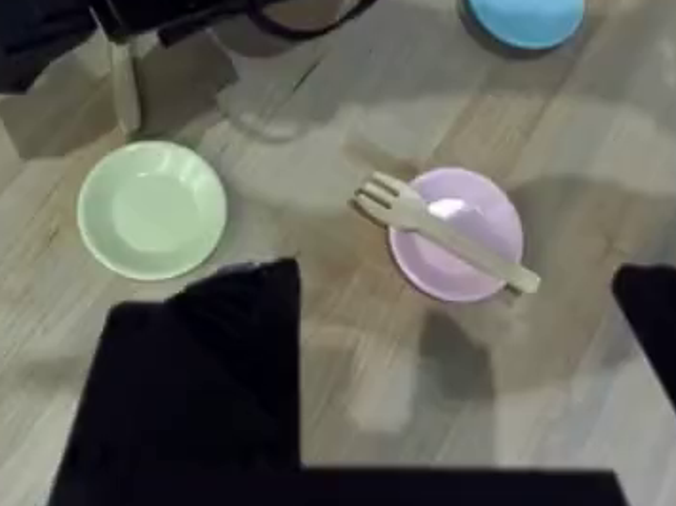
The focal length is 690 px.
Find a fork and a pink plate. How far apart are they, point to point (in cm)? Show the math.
Fork: pixel (391, 202), depth: about 38.9 cm
Pink plate: pixel (467, 198), depth: about 40.7 cm
Offset across the image: about 4.7 cm
Depth offset = 40.7 - 38.9 = 1.8 cm
Straight-line distance = sqrt(offset across the image^2 + depth offset^2) = sqrt(4.7^2 + 1.8^2) = 5.0 cm
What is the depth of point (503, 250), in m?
0.40
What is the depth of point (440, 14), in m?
0.45
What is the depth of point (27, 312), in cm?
36.4
